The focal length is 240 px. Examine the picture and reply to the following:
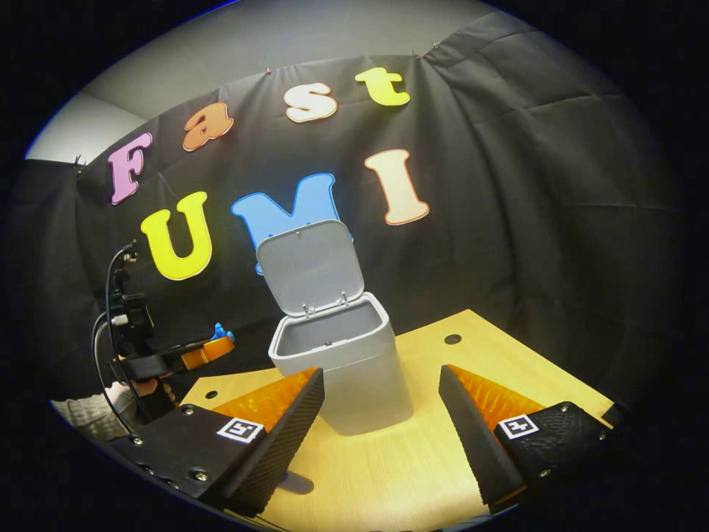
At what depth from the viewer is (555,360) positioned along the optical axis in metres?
0.61

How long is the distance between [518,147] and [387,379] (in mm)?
896

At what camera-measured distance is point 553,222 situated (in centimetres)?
56.0

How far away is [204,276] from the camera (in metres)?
0.73

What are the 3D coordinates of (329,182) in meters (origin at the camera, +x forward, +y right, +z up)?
(0.760, -0.092, 0.323)

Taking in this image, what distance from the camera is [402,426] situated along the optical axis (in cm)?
38.6

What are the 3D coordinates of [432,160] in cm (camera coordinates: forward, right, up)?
(78.1, 28.3, 45.7)

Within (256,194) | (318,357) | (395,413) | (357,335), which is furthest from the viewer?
(256,194)

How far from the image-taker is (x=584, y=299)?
495 mm

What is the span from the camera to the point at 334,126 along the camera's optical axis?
0.74 meters

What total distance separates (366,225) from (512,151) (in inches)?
24.61

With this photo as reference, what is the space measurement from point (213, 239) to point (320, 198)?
16.24 inches

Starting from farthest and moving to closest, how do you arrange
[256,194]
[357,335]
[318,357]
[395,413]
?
[256,194] > [357,335] > [395,413] > [318,357]

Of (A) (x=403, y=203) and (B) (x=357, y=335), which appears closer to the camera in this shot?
(B) (x=357, y=335)

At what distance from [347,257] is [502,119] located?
0.82 m

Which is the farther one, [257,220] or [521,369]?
[257,220]

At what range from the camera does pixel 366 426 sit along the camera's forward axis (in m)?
0.38

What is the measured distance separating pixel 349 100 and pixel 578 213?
950 millimetres

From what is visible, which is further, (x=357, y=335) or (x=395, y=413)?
(x=357, y=335)

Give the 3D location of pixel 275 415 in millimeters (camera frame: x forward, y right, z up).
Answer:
(85, -39, -77)

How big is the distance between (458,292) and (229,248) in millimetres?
857

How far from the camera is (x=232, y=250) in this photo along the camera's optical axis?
739mm

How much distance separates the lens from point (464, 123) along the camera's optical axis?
0.73m
